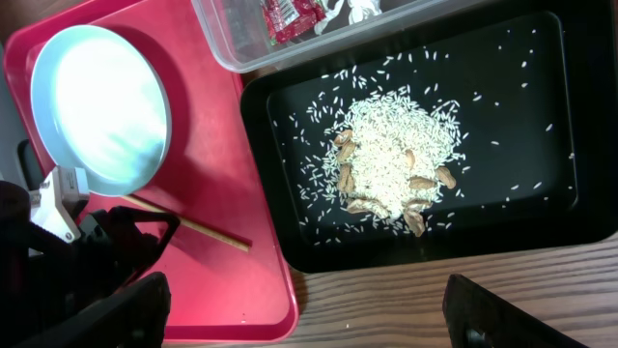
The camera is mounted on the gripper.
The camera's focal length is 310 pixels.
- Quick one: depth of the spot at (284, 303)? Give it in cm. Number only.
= 36.2
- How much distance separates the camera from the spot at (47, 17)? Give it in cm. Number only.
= 35.5
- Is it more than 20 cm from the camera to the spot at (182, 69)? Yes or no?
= yes
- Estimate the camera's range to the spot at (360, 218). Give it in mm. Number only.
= 313
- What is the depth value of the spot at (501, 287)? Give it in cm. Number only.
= 29.4
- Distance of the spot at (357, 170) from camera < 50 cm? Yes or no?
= yes
